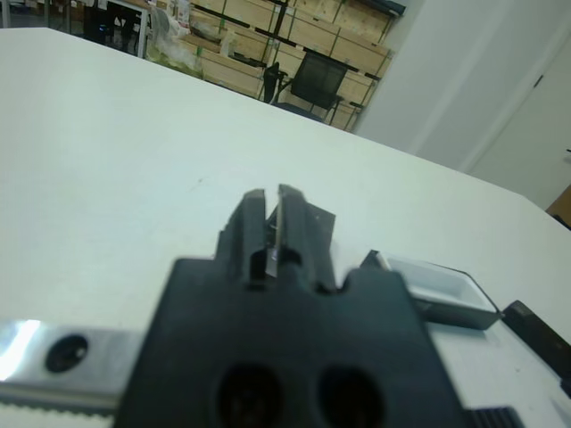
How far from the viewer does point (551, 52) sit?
2.546 metres

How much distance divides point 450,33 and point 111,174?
142.41 inches

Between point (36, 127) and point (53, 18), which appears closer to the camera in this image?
point (36, 127)

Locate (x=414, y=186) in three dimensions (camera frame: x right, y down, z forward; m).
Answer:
(0.277, -0.057, 0.513)

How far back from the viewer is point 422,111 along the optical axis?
3.036 meters

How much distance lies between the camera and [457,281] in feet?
0.796

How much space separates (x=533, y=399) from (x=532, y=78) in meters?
3.928

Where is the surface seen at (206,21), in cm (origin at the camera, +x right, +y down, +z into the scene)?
(-76.3, -225.4, 303.4)

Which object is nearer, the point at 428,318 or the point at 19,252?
the point at 19,252

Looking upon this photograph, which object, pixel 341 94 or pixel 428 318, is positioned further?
pixel 341 94

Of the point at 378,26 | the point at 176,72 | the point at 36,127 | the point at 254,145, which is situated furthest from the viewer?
the point at 378,26

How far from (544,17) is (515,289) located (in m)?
3.857

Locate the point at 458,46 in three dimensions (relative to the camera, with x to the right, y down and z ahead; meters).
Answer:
(1.932, -1.761, 2.686)

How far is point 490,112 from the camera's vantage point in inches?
114.60

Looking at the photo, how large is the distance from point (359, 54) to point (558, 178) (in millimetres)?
2351

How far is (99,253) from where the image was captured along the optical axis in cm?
16.4

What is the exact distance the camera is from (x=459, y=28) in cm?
261.3

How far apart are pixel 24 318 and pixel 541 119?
3914mm

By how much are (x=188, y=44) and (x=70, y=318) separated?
135.09 inches

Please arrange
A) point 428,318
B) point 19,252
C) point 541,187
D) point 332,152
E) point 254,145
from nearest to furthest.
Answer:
point 19,252 → point 428,318 → point 254,145 → point 332,152 → point 541,187

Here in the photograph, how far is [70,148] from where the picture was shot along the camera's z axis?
0.798 ft

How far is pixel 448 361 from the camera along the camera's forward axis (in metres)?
0.183

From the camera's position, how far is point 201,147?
338mm
